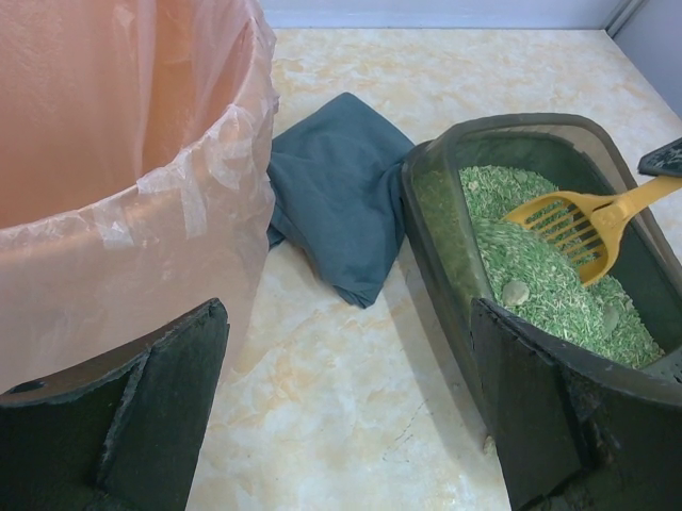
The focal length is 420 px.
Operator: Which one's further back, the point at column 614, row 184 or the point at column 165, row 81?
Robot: The point at column 614, row 184.
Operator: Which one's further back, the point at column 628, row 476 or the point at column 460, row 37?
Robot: The point at column 460, row 37.
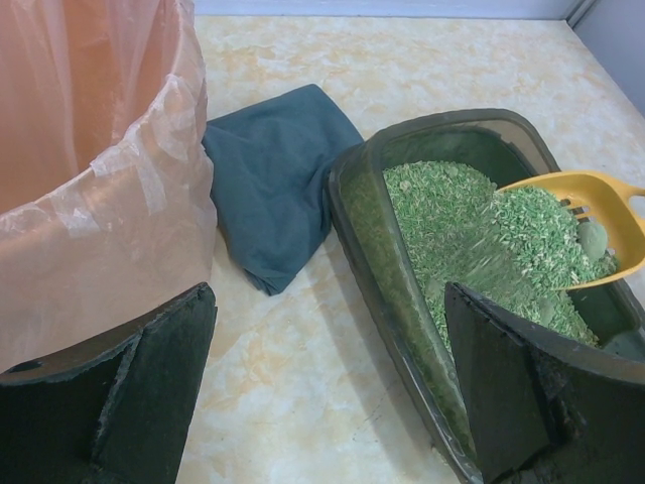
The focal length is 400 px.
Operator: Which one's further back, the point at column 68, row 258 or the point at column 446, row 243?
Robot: The point at column 446, row 243.
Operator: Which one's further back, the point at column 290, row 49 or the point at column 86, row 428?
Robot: The point at column 290, row 49.
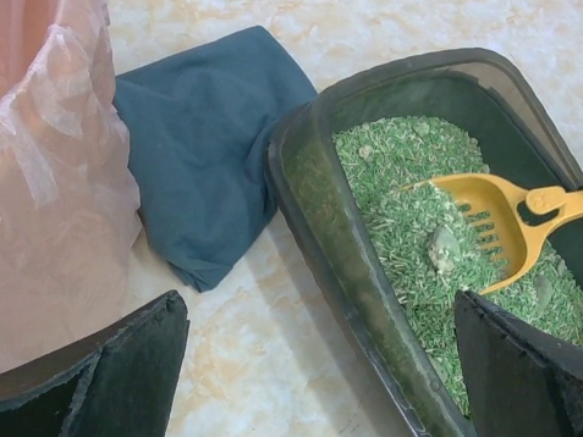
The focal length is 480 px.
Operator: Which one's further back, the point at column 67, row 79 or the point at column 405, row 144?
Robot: The point at column 405, row 144.
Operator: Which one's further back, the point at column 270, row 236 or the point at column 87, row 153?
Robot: The point at column 270, row 236.
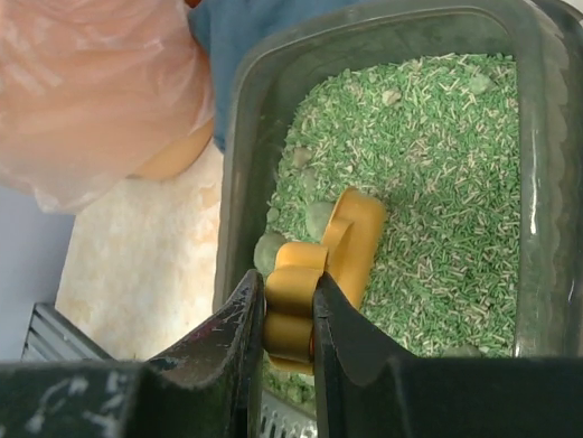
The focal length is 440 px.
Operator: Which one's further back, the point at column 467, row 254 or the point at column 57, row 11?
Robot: The point at column 57, row 11.
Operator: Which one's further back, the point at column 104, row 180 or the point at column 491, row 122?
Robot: The point at column 104, row 180.
